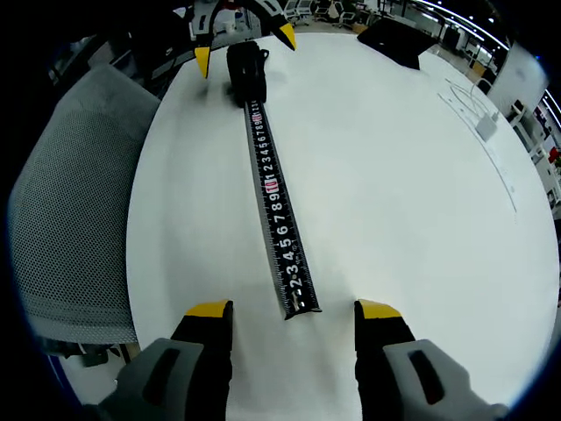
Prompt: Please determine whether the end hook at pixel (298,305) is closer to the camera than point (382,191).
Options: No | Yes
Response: Yes

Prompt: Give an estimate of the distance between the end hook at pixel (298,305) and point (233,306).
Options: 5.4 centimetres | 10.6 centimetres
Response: 5.4 centimetres

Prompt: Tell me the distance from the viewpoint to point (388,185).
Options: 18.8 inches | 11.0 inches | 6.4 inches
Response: 6.4 inches

